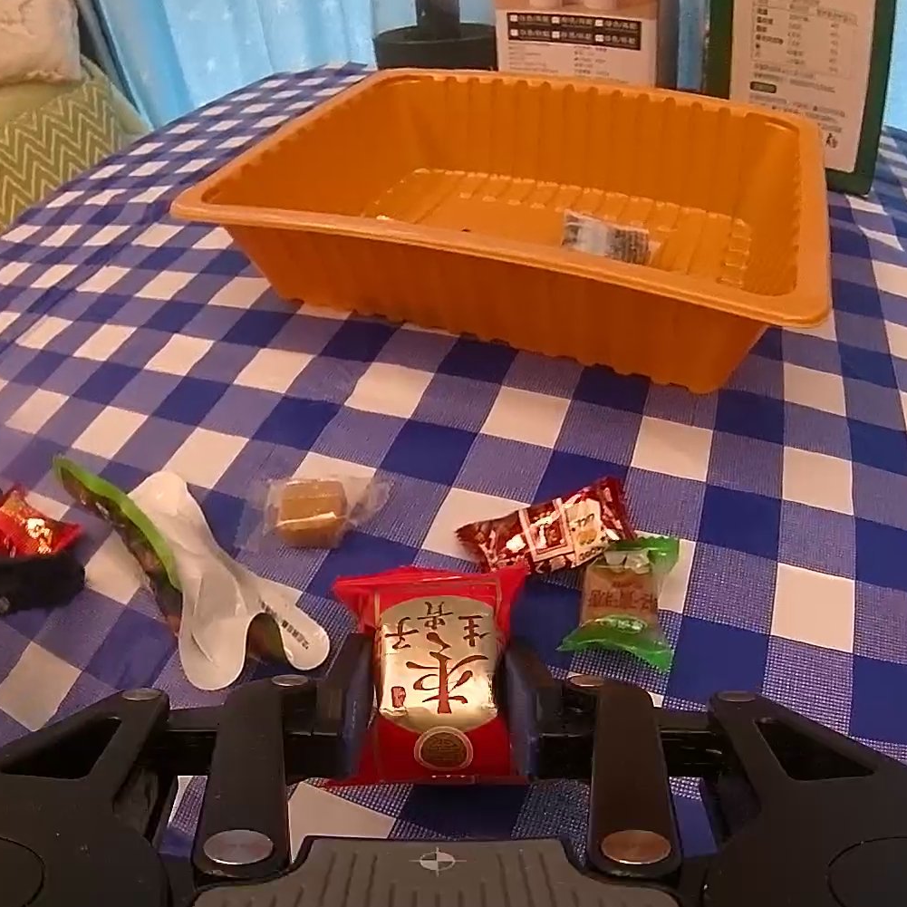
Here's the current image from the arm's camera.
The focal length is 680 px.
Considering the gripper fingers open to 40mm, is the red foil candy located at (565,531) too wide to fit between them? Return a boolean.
false

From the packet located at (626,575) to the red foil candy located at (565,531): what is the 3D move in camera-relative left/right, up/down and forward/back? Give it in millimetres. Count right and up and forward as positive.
[-17, 12, 7]

